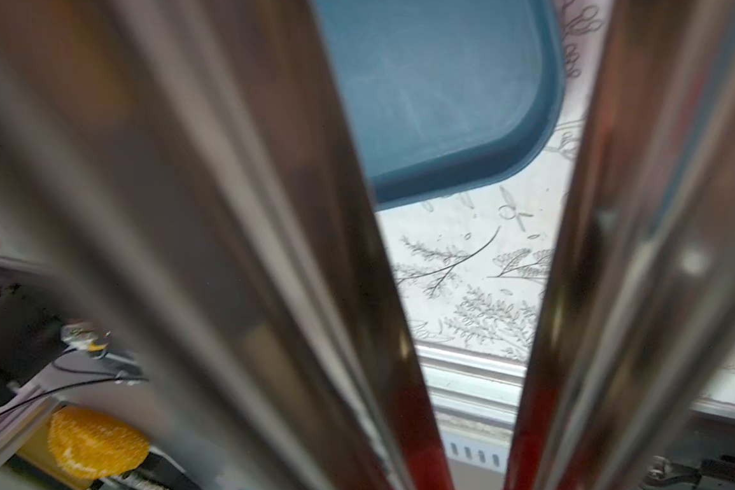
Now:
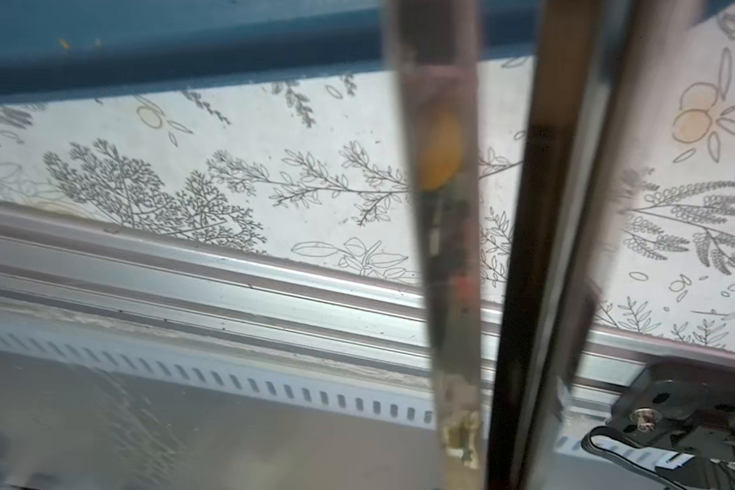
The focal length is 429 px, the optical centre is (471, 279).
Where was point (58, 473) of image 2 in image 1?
out of view
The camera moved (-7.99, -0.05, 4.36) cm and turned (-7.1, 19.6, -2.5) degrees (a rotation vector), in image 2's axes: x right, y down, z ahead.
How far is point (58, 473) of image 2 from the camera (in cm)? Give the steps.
Match in image 1: out of view, so can't triangulate
Depth by eye: about 52.0 cm
